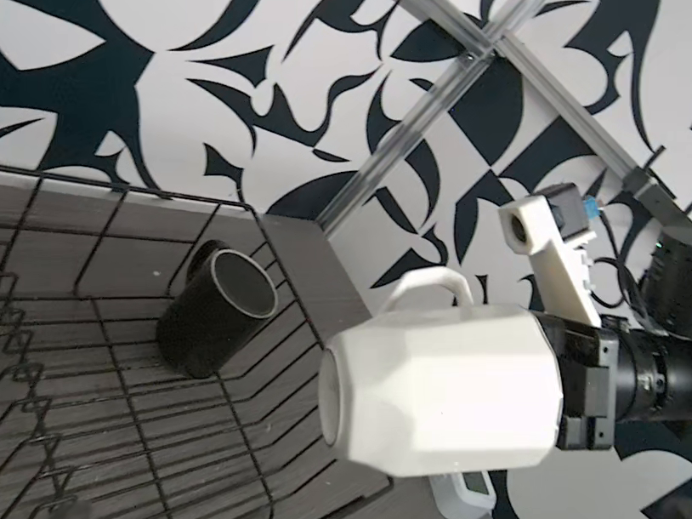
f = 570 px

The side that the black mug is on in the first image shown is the left.
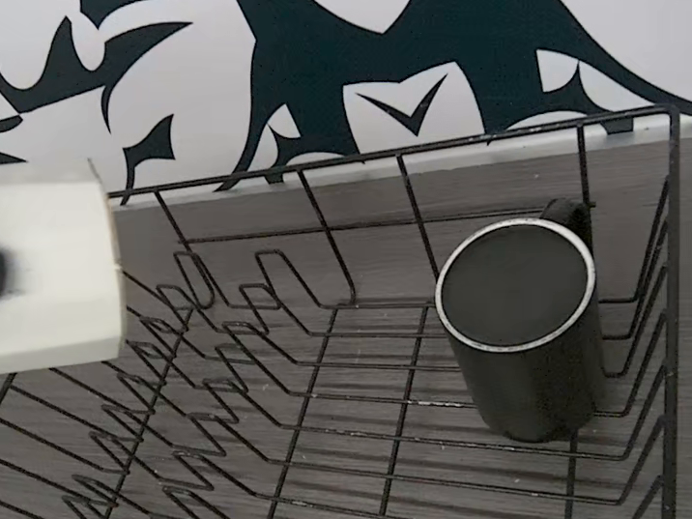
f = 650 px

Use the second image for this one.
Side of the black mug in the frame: right.
